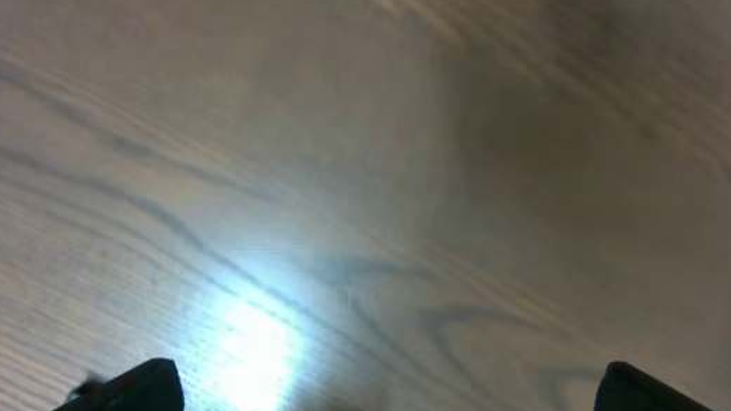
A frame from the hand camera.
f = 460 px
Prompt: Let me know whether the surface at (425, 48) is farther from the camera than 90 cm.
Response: nope

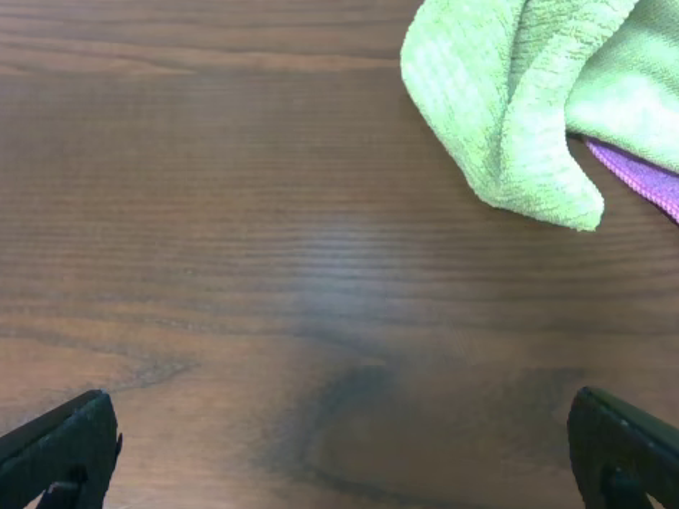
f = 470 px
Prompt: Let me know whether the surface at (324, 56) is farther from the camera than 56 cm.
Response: nope

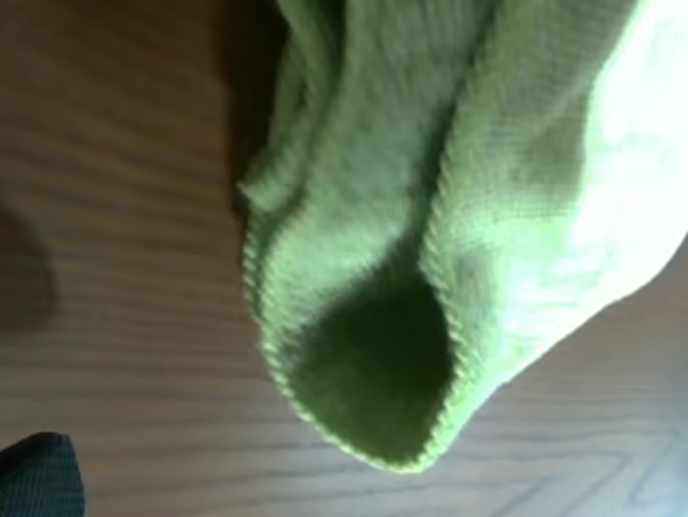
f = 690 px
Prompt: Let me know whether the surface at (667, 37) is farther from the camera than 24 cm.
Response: nope

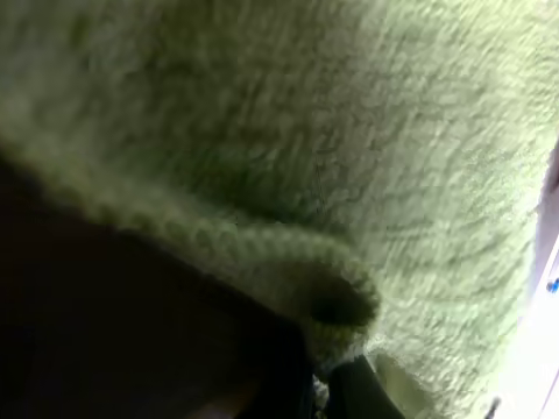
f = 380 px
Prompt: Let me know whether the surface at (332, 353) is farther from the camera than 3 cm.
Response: yep

